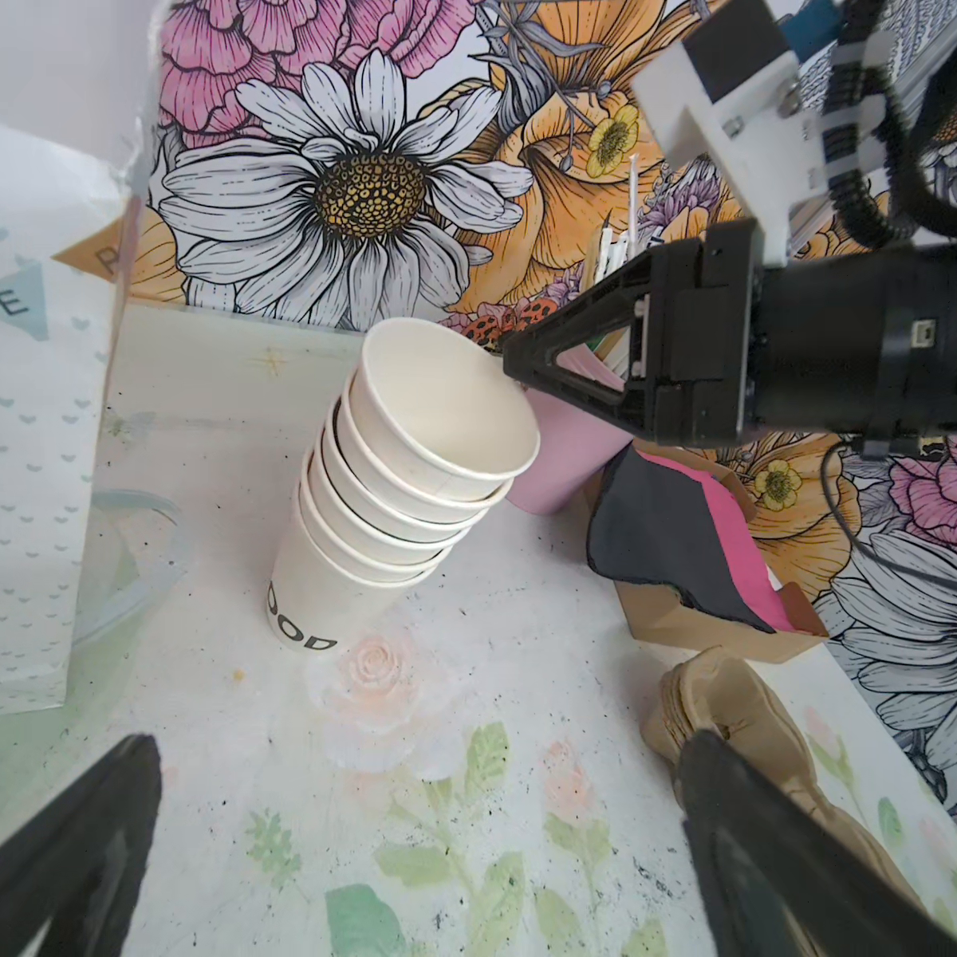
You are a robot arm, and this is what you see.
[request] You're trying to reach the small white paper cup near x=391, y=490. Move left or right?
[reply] left
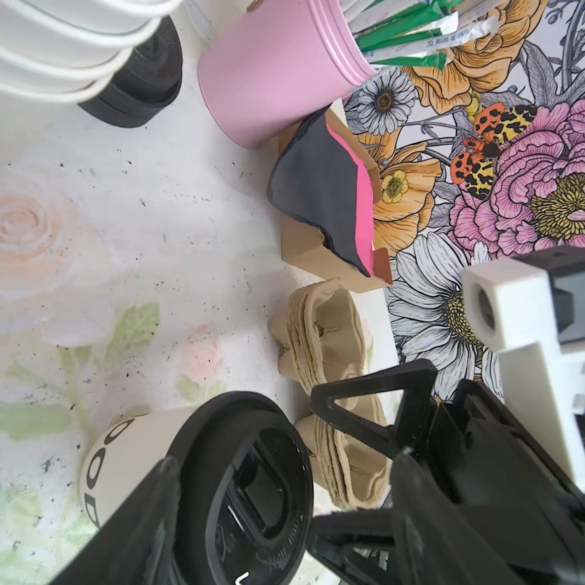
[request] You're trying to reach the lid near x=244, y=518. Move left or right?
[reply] left
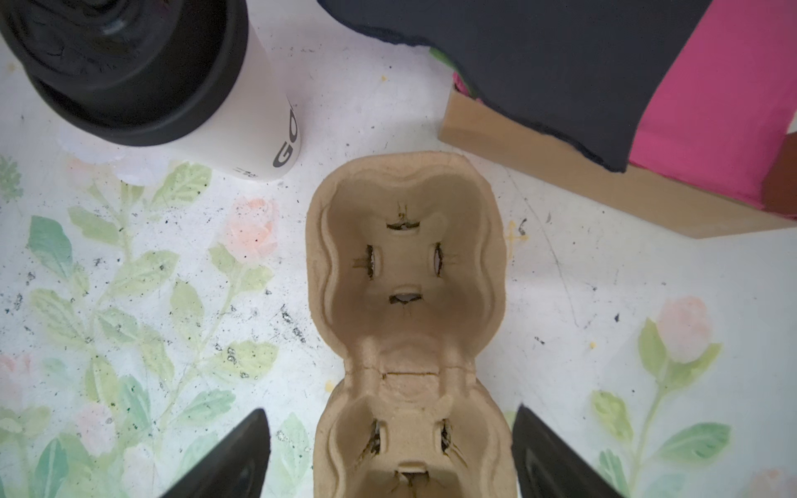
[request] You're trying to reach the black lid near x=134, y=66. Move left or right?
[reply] left
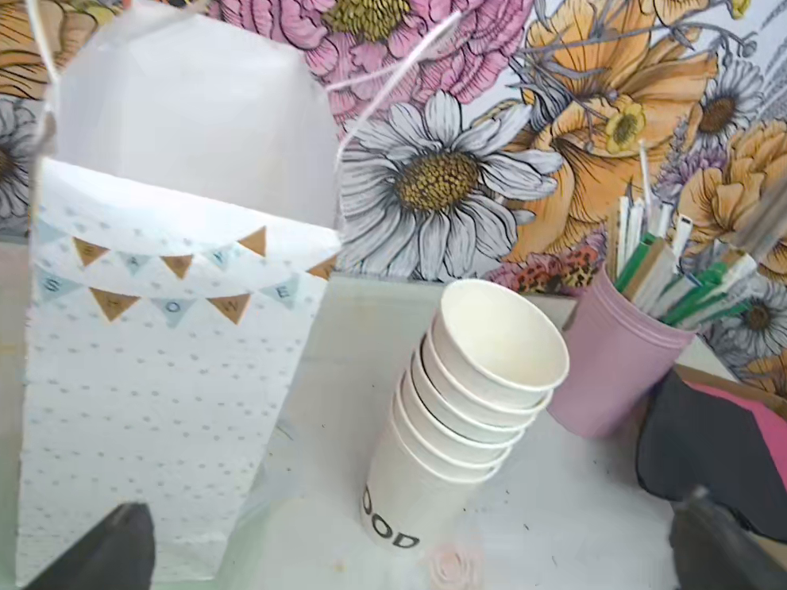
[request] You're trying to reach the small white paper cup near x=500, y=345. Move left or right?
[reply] right
